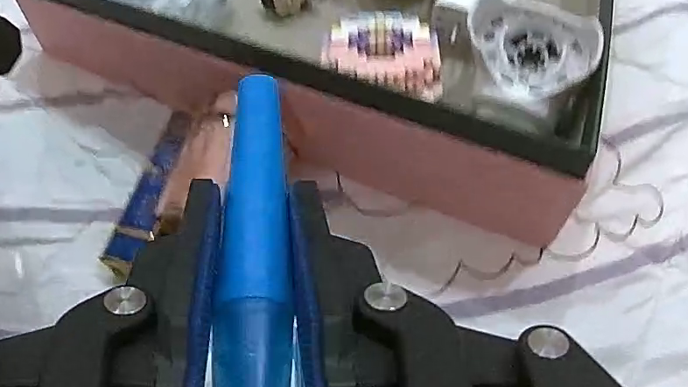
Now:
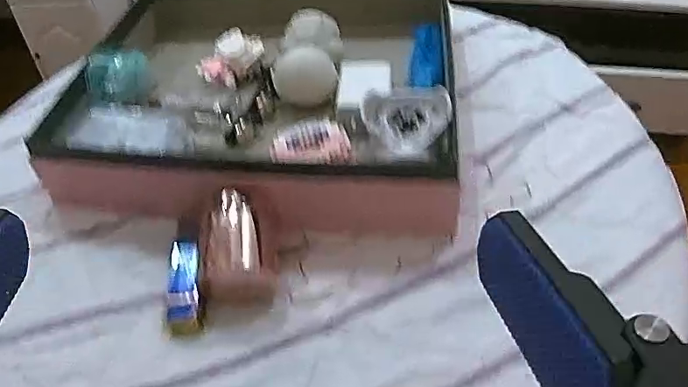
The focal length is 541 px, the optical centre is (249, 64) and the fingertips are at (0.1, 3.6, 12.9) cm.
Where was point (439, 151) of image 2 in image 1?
[563, 110]
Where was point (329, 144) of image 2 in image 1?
[409, 56]
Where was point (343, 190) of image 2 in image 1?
[407, 133]
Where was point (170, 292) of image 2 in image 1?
[126, 212]
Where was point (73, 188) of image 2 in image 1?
[60, 38]
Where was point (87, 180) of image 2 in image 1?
[77, 31]
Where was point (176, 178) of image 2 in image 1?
[183, 55]
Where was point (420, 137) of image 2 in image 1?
[545, 80]
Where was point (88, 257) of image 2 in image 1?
[50, 134]
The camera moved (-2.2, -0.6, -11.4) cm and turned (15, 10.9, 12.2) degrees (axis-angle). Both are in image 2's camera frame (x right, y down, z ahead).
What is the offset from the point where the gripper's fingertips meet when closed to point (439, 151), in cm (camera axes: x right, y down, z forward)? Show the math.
Match in image 1: (563, 110)
Lens distortion: too large to triangulate
Estimated depth ~ 30.2 cm
Right of the camera ~ 11.2 cm
Down from the camera ~ 5.2 cm
From the fingertips = (right, down, depth) - fingertips = (11.2, 5.2, 30.2) - (0.1, 3.6, 12.9) = (11.1, 1.6, 17.3) cm
If I closed now, would that point be between the fingertips? no
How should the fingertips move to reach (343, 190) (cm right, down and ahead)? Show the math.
Match in image 1: (407, 133)
Lens distortion: small
Without the rotation = (407, 133) rotated by (-15, -10.9, -12.2) degrees = (333, 253)
Parallax in y = 253 - 190 = 63 px
Pixels from centre = 253 - 64 = 189 px
Depth = (focal length * move down - pixels from centre * move ahead) / parallax = (541 * (-0.6) - 189 * (-11.4)) / 63 = (-324.6 - (-2154.6)) / 63 = 1830 / 63 = 29.0 cm
Right of the camera ~ 5.2 cm
Down from the camera ~ 6.9 cm
From the fingertips = (right, down, depth) - fingertips = (5.2, 6.9, 29.0) - (0.1, 3.6, 12.9) = (5.1, 3.3, 16.1) cm
If I closed now, would that point be between the fingertips? no
